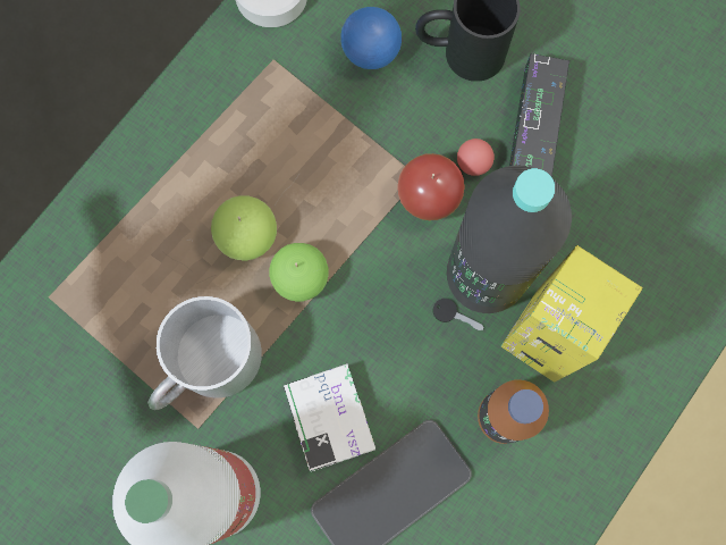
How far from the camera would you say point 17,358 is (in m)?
1.012

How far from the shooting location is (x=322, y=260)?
0.985 metres

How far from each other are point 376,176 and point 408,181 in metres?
0.070

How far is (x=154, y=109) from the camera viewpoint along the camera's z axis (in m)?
1.068

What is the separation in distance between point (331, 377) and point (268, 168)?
24.3 cm

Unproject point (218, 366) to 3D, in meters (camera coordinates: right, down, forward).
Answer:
(-0.150, 0.097, 1.001)

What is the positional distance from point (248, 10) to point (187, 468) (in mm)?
545

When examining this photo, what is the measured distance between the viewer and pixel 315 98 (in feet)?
3.501

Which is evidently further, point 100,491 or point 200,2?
point 200,2

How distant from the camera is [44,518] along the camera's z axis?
97.7 centimetres

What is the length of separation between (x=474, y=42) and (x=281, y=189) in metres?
0.258

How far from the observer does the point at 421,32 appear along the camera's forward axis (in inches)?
40.32

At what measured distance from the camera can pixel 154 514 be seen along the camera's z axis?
26.54 inches

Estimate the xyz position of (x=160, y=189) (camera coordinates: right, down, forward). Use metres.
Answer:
(-0.219, -0.090, 1.046)

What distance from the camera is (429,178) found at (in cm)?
97.8

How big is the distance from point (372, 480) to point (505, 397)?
0.182 meters

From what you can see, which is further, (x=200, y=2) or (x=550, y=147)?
(x=200, y=2)

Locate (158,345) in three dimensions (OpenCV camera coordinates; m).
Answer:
(-0.194, 0.069, 0.918)

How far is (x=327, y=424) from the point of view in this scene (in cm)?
96.8

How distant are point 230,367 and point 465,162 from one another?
12.92 inches
